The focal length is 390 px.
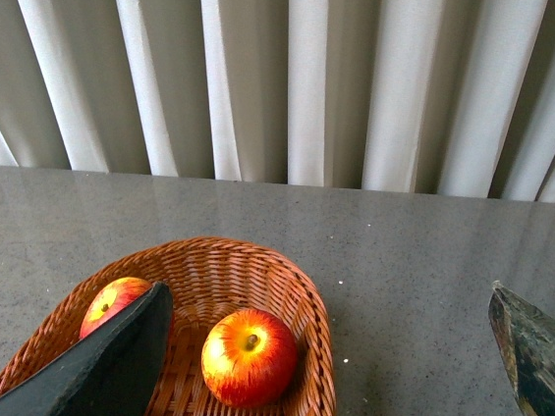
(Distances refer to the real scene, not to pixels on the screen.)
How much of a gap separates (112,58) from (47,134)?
214 mm

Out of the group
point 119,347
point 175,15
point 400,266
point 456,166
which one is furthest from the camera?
point 456,166

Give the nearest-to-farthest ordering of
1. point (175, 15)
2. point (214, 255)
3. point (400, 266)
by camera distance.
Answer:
point (214, 255) < point (400, 266) < point (175, 15)

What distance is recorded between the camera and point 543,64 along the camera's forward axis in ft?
1.792

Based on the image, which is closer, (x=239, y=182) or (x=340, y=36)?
(x=340, y=36)

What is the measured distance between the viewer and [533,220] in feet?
1.896

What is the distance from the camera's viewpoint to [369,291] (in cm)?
45.0

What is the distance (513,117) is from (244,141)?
0.423 meters

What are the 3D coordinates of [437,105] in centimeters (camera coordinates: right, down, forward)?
(24.7, -15.8, 59.5)

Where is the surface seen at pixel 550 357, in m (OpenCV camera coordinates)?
(0.054, 0.030, 0.074)

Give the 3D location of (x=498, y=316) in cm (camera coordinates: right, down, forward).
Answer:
(5.4, 2.6, 9.2)

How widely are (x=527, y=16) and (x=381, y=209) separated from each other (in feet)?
1.041

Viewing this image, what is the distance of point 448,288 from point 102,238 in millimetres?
459

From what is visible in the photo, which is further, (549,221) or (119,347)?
(549,221)

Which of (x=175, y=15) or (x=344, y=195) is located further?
(x=344, y=195)

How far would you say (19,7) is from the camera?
2.025ft

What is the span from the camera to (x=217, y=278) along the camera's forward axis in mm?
418

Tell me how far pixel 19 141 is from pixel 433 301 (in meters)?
0.736

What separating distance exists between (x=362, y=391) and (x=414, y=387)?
4.7cm

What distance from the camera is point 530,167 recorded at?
0.609 m

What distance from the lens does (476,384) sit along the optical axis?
344 mm

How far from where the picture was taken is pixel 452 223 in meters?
0.575

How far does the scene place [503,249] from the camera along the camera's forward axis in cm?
51.8
